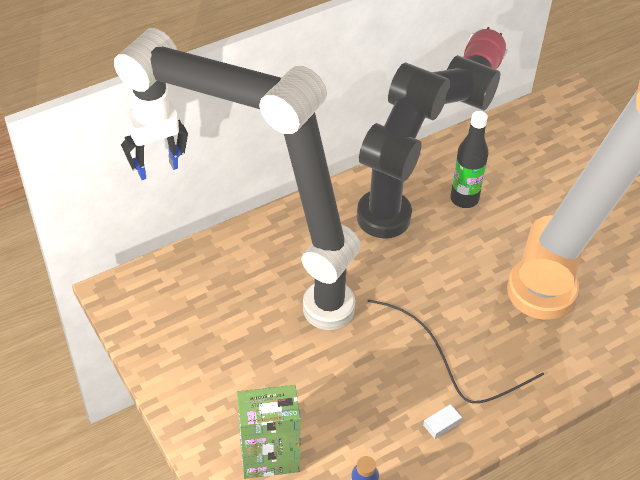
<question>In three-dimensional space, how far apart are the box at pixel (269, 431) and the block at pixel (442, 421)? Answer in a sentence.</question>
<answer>The distance from the box at pixel (269, 431) to the block at pixel (442, 421) is 0.34 metres.</answer>
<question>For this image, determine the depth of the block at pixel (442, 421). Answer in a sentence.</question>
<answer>Looking through the camera, the block at pixel (442, 421) is about 1.91 metres away.</answer>
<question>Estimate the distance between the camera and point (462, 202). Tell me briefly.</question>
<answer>Point (462, 202) lies at roughly 2.24 metres from the camera.</answer>
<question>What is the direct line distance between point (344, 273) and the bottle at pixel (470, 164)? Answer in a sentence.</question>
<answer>As the crow flies, point (344, 273) to the bottle at pixel (470, 164) is 0.37 metres.</answer>
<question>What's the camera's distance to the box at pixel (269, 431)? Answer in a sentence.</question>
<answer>From the look of it, the box at pixel (269, 431) is 1.74 metres from the camera.</answer>
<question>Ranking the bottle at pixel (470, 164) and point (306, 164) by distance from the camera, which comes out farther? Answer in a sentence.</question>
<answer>From the camera's viewpoint, the farther of the bottle at pixel (470, 164) and point (306, 164) is the bottle at pixel (470, 164).</answer>
